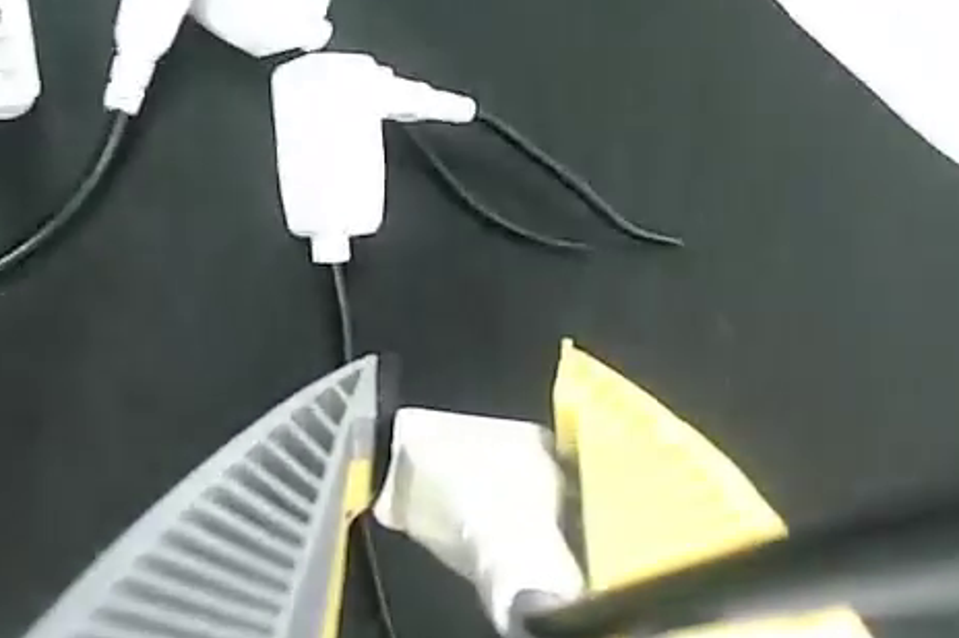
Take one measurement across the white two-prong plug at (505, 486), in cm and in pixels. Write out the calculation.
Physical size ≈ 2.1 cm
Edge pixels: (438, 560), (551, 437)
Size in the image = √((551 - 438)² + (560 - 437)²) = 167 px
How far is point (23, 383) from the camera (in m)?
0.226
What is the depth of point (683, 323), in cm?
37.5
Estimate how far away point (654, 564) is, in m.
0.091
